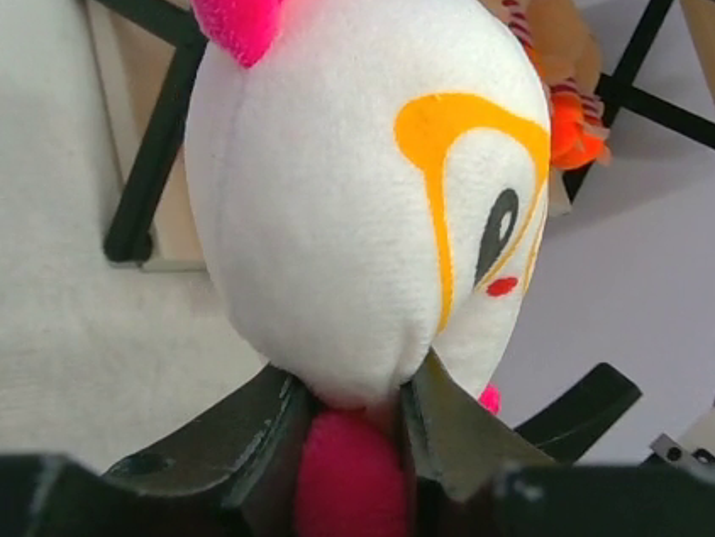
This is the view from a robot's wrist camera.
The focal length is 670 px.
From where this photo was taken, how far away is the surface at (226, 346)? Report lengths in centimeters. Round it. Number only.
55
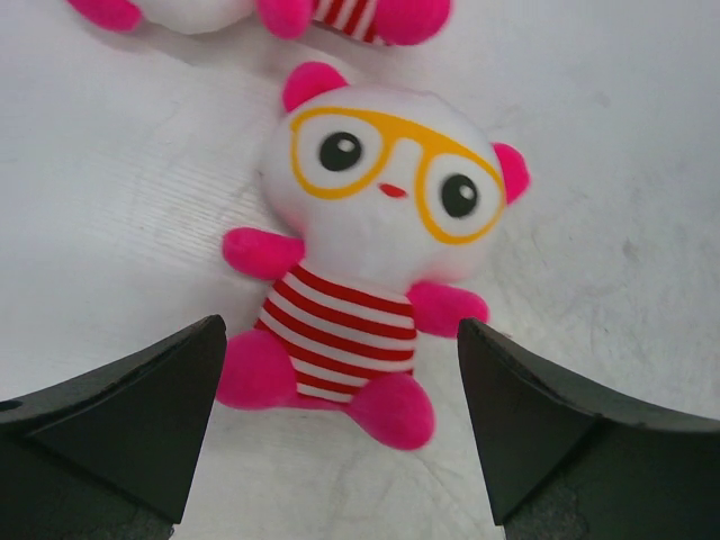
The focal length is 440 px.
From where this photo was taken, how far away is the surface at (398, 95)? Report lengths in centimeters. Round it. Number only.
21
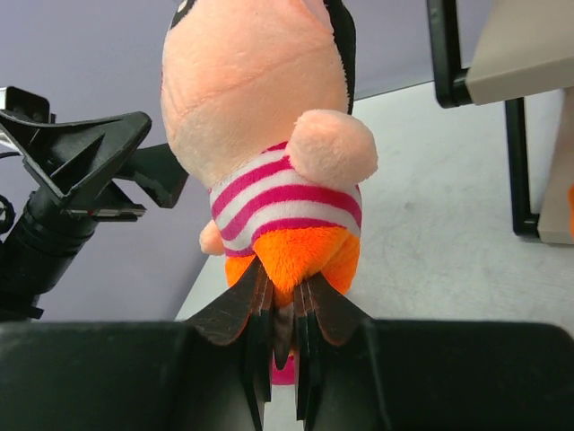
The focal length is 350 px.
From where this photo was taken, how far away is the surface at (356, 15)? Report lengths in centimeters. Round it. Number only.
63
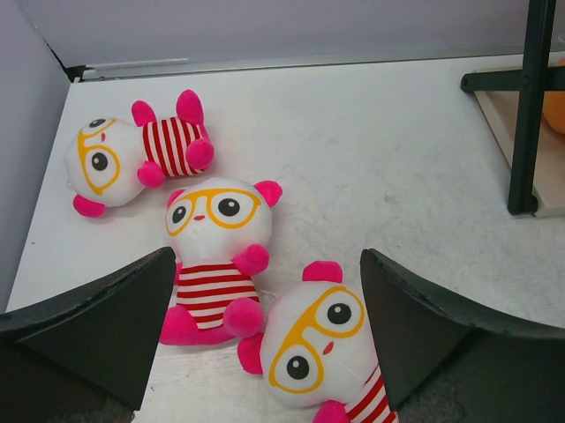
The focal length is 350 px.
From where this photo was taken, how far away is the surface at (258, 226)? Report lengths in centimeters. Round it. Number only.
37
